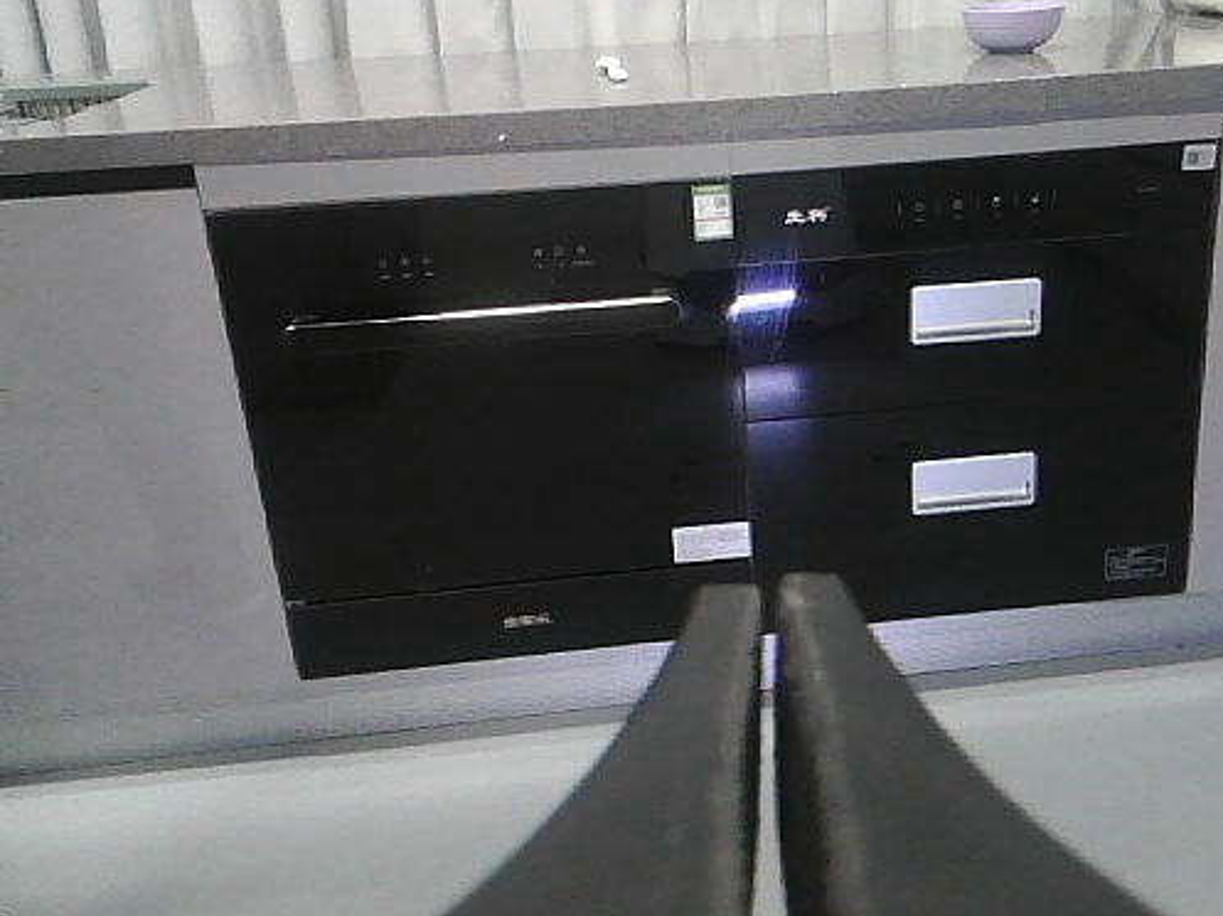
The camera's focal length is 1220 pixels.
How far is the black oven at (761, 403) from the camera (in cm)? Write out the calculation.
Physical span ≈ 115.6 cm
Edges: (252, 444), (1201, 368)
Apparent span = sqrt((1201 - 252)^2 + (444 - 368)^2) = 952 px
Depth = focal length * physical span / apparent span = 1220 * 115.6 / 952 = 148.1 cm
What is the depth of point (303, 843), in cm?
144.5
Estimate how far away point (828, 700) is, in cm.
9.2
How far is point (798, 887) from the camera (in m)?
0.102
